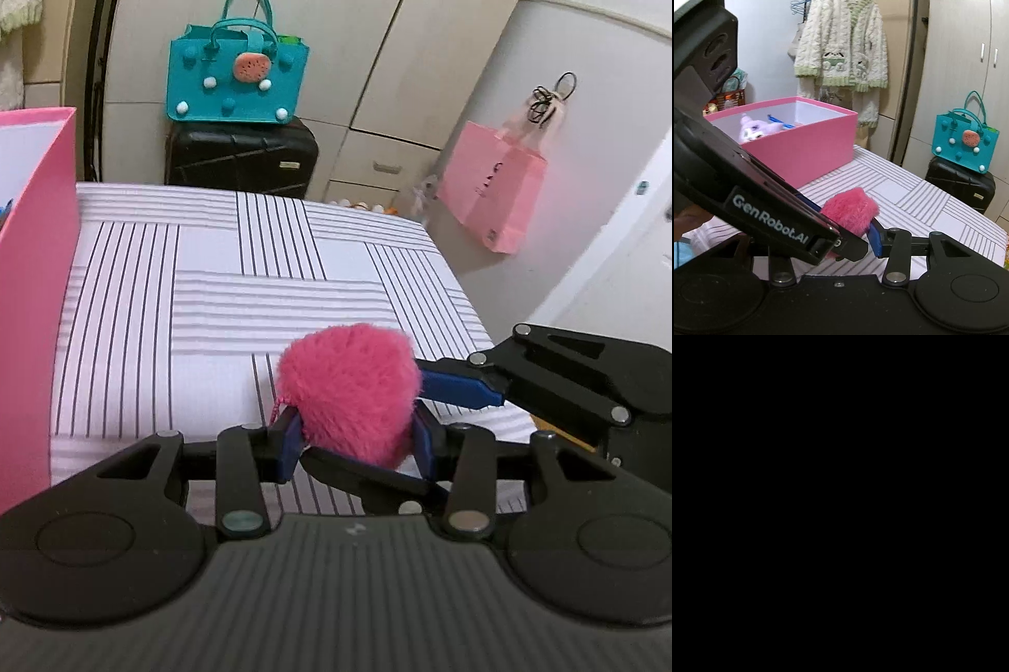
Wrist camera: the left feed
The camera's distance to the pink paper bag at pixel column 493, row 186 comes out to 85.0 centimetres.
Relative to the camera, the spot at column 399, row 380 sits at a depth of 13.8 centimetres.
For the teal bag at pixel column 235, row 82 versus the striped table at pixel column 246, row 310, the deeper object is the teal bag.
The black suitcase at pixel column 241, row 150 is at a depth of 75.7 centimetres.
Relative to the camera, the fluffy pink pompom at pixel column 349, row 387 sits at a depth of 13.8 centimetres.
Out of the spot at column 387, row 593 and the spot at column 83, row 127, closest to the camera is the spot at column 387, row 593.
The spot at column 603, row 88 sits 57.3 centimetres from the camera.
